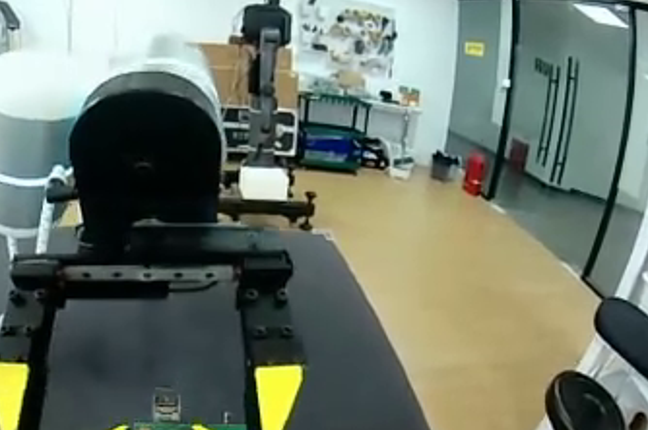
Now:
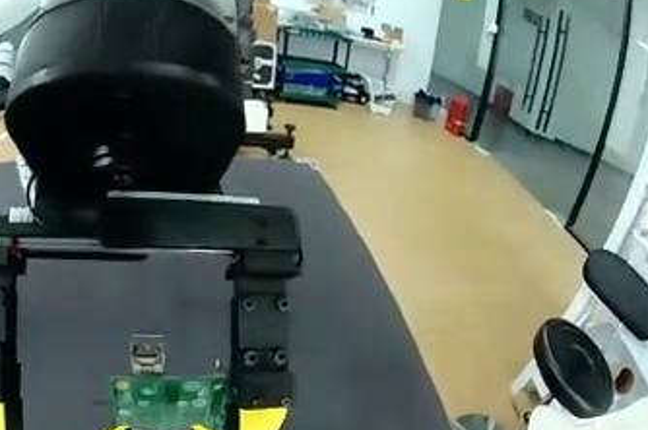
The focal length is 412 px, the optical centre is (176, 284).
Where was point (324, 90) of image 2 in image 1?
[345, 155]
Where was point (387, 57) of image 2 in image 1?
[404, 119]
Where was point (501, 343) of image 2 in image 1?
[515, 401]
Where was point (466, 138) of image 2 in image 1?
[483, 197]
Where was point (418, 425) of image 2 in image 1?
out of view
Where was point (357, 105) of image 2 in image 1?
[377, 170]
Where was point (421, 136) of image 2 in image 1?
[439, 198]
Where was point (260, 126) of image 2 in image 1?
[281, 195]
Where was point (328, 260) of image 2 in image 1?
[338, 322]
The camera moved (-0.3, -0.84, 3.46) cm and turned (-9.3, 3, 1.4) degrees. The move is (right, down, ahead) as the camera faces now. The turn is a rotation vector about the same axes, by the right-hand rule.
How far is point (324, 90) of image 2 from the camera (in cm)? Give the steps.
In image 1: (345, 155)
Lens distortion: too large to triangulate
Estimated depth ≈ 336.6 cm
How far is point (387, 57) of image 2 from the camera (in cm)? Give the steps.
In image 1: (404, 119)
Lens distortion: too large to triangulate
Estimated depth ≈ 349.9 cm
